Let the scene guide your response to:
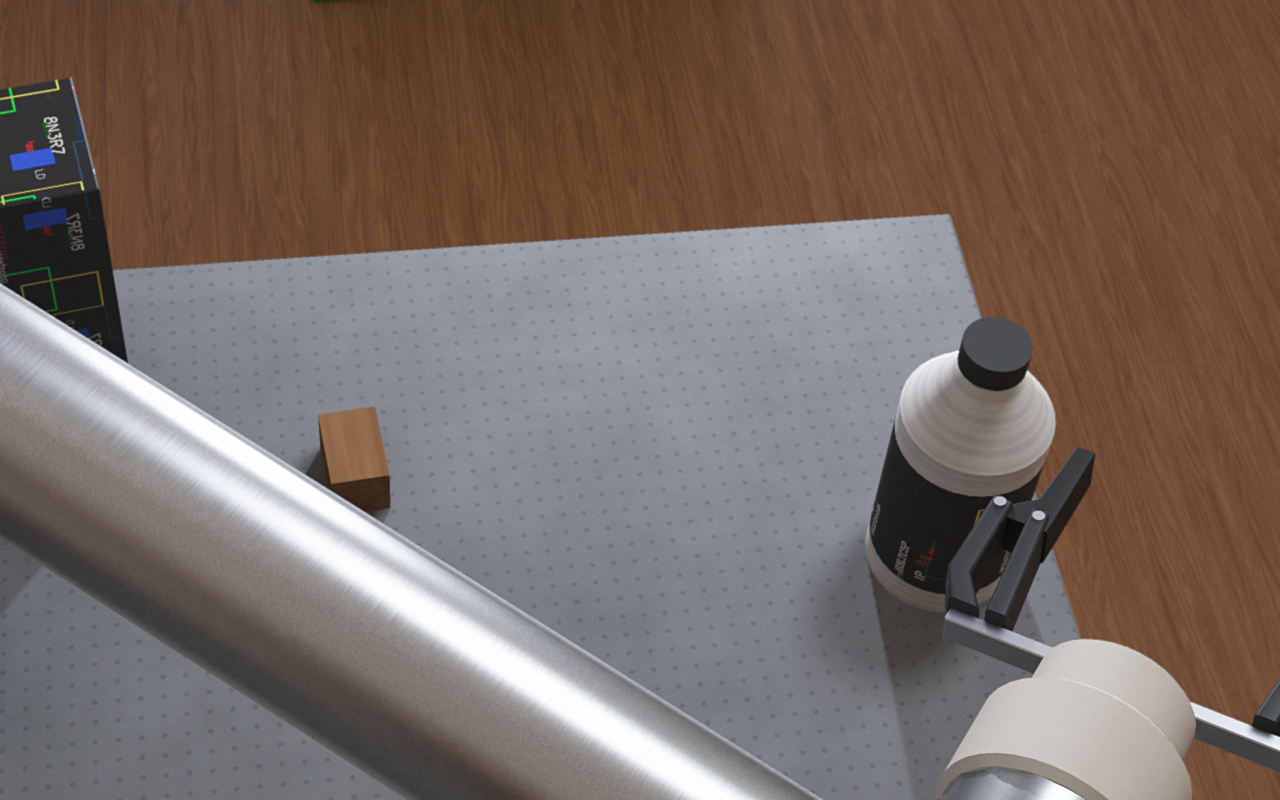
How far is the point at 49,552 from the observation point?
731 millimetres

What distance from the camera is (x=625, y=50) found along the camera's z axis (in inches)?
103.74

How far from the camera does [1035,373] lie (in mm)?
2386

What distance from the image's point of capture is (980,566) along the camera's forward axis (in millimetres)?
840

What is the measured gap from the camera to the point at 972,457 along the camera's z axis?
3.316 ft

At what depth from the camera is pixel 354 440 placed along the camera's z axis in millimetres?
1103

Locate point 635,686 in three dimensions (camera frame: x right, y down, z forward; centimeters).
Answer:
(-0.1, 8.9, 73.0)

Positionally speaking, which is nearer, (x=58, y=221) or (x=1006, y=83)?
(x=58, y=221)

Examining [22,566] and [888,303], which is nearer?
[22,566]

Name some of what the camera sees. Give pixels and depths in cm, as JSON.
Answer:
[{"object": "bottle", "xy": [957, 459], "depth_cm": 101.2}]

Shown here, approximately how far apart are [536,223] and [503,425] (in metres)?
1.334

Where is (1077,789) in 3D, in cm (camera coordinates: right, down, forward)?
(13.6, 12.1, 73.3)

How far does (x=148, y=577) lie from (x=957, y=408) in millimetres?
410

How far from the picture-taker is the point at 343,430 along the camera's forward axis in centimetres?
110.6

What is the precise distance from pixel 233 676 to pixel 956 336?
56.8 cm

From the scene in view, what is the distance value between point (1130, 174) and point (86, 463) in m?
1.995

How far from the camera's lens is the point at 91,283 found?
1026 mm

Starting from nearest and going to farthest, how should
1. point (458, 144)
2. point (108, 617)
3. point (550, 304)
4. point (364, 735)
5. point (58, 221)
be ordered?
1. point (364, 735)
2. point (58, 221)
3. point (108, 617)
4. point (550, 304)
5. point (458, 144)
